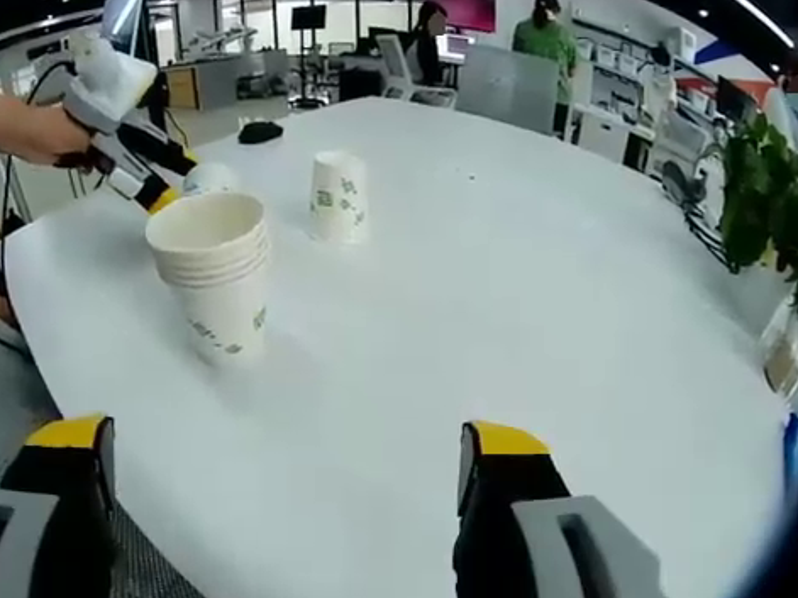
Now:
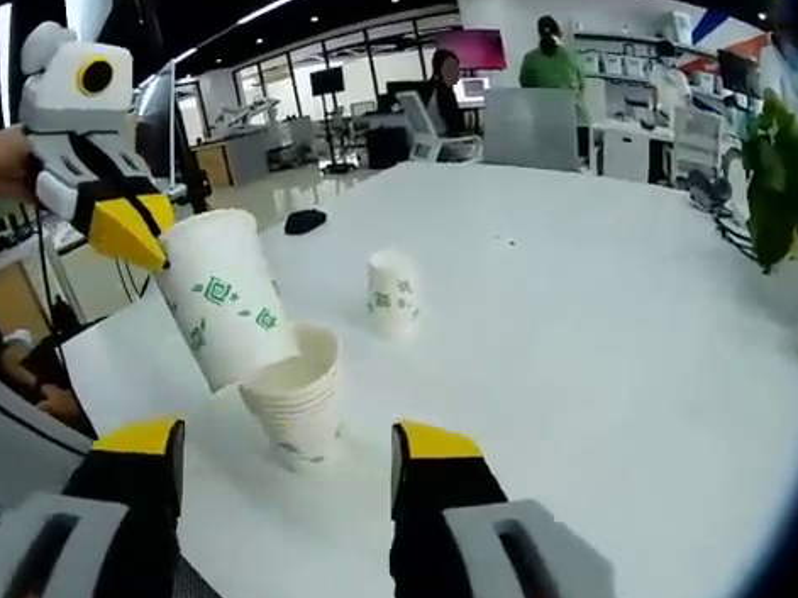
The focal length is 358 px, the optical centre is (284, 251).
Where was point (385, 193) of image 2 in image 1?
[349, 117]
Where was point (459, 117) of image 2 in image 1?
[438, 71]
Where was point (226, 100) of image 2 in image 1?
[203, 25]
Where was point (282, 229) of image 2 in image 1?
[235, 138]
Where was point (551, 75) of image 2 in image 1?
[540, 47]
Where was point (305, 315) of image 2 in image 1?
hidden
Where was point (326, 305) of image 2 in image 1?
[268, 206]
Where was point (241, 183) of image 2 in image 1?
[207, 108]
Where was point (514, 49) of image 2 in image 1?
[506, 17]
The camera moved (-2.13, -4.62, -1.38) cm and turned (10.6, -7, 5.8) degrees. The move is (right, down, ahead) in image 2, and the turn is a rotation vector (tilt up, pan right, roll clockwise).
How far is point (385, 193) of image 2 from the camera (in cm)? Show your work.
Same point in image 1: (349, 117)
Lens distortion: too large to triangulate
Depth ≈ 90.4 cm
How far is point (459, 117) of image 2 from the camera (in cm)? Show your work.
Same point in image 1: (438, 71)
Lens distortion: too large to triangulate
Depth ≈ 204.2 cm
